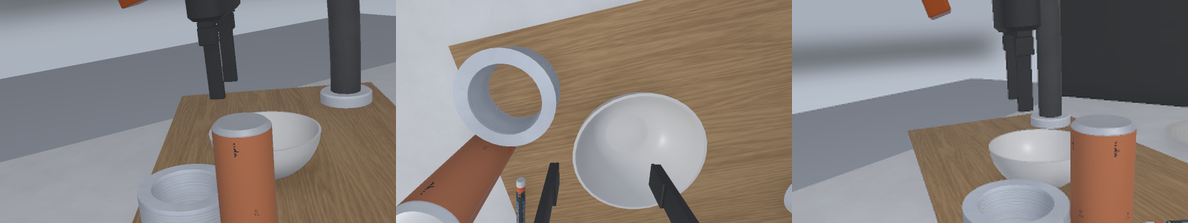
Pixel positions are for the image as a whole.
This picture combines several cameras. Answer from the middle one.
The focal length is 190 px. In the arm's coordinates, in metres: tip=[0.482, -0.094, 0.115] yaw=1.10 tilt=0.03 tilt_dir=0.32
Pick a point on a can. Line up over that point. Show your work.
Can: pixel (456, 185)
Spot straight below the gripper: (592, 117)
Error right in the picture ~ -0.113 m
Error up in the picture ~ -0.024 m
Picture right, in the arm's axes = (cos(yaw), sin(yaw)) = (cos(1.10), sin(1.10)) = (0.454, 0.891)
Picture up, in the arm's axes = (-sin(yaw), cos(yaw)) = (-0.891, 0.454)
Move = error right * picture right + error up * picture up = -0.113 * (0.454, 0.891) + (-0.024) * (-0.891, 0.454) = (-0.030, -0.112) m
Target = tip + move = (0.482, -0.094) + (-0.030, -0.112) = (0.452, -0.206) m
Distance to move = sqrt((-0.030)**2 + (-0.112)**2) = 0.116 m
Lined up before the move (within 0.02 m)? 0.116 >= 0.02, so no
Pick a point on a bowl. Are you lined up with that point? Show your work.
Bowl: pixel (636, 146)
Spot straight below the gripper: (592, 117)
Error right in the picture ~ 0.063 m
Error up in the picture ~ -0.053 m
Picture right, in the arm's axes = (cos(yaw), sin(yaw)) = (cos(1.10), sin(1.10)) = (0.454, 0.891)
Picture up, in the arm's axes = (-sin(yaw), cos(yaw)) = (-0.891, 0.454)
Move = error right * picture right + error up * picture up = 0.063 * (0.454, 0.891) + (-0.053) * (-0.891, 0.454) = (0.076, 0.032) m
Target = tip + move = (0.482, -0.094) + (0.076, 0.032) = (0.558, -0.062) m
Distance to move = sqrt(0.076**2 + 0.032**2) = 0.082 m
Lined up (within 0.02 m)? 0.082 >= 0.02, so no
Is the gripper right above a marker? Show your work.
Marker: pixel (520, 200)
Spot straight below the gripper: (592, 117)
Error right in the picture ~ -0.101 m
Error up in the picture ~ -0.138 m
Picture right, in the arm's axes = (cos(yaw), sin(yaw)) = (cos(1.10), sin(1.10)) = (0.454, 0.891)
Picture up, in the arm's axes = (-sin(yaw), cos(yaw)) = (-0.891, 0.454)
Move = error right * picture right + error up * picture up = -0.101 * (0.454, 0.891) + (-0.138) * (-0.891, 0.454) = (0.077, -0.153) m
Target = tip + move = (0.482, -0.094) + (0.077, -0.153) = (0.559, -0.247) m
Distance to move = sqrt(0.077**2 + (-0.153)**2) = 0.171 m
Lined up (within 0.02 m)? 0.171 >= 0.02, so no
